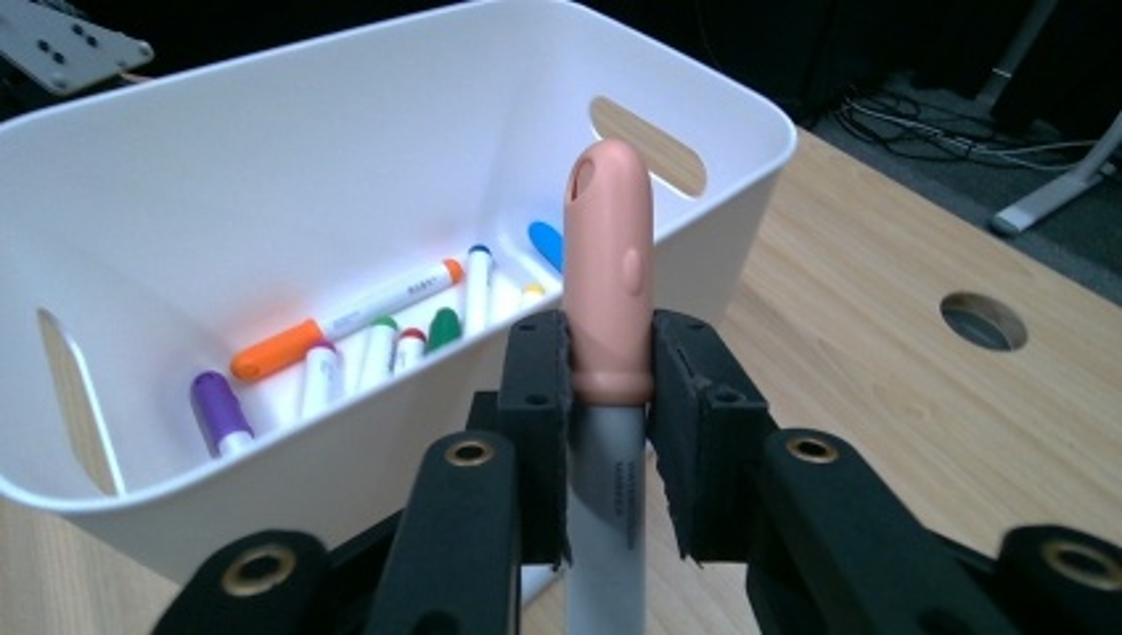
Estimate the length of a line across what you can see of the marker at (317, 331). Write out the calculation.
True size ≈ 13.2 cm
Endpoints: (232, 374), (456, 264)
Size in pixels = sqrt((456 - 232)^2 + (374 - 264)^2) = 250 px
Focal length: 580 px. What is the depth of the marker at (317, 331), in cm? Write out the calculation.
Depth = focal length * true size / size in pixels = 580 * 13.2 / 250 = 30.6 cm
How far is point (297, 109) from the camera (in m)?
0.257
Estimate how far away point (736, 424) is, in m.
0.073
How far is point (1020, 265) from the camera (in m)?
0.389
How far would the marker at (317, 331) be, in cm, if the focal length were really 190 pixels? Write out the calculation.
Depth = focal length * true size / size in pixels = 190 * 13.2 / 250 = 10.0 cm
